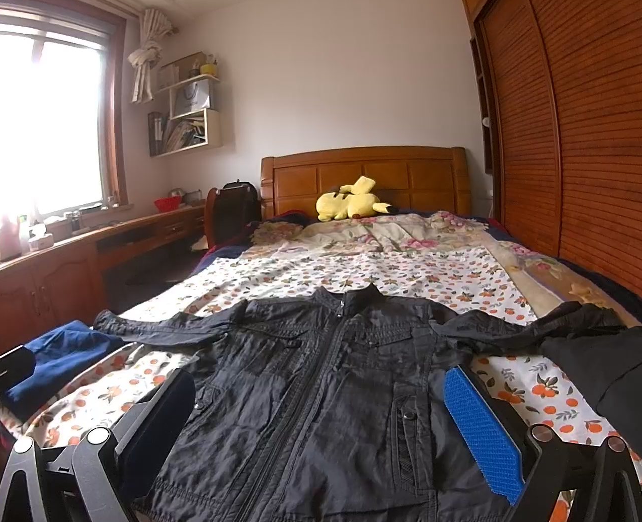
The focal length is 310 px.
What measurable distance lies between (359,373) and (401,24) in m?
2.492

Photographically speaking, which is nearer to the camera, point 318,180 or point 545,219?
point 545,219

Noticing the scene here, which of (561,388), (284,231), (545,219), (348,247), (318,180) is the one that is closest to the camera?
(561,388)

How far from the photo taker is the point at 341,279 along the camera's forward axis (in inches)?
40.67

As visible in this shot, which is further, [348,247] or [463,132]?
[463,132]

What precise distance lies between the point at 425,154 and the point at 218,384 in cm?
203.1

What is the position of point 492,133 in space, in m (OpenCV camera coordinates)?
(1.019, -0.782, 1.542)

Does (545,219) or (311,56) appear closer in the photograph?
(545,219)

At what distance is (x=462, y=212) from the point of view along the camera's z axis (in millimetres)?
1982

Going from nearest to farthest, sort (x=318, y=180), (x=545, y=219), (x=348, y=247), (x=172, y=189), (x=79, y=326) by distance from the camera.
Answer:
1. (x=79, y=326)
2. (x=545, y=219)
3. (x=348, y=247)
4. (x=318, y=180)
5. (x=172, y=189)

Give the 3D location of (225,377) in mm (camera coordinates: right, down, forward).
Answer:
(-170, 204, 503)

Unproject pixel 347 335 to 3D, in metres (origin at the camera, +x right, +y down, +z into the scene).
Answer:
(0.054, 0.152, 0.622)

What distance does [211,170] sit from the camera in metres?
2.375

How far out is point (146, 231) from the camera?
1.664 metres

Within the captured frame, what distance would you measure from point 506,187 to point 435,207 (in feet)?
1.826

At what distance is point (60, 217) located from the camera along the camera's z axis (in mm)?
1380

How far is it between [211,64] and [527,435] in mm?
2709

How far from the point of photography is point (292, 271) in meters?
1.177

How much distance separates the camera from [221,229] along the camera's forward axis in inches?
64.29

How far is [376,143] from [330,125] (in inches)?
14.15

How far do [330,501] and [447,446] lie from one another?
14.1 cm

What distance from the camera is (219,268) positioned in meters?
1.341

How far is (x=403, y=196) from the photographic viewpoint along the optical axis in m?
2.049
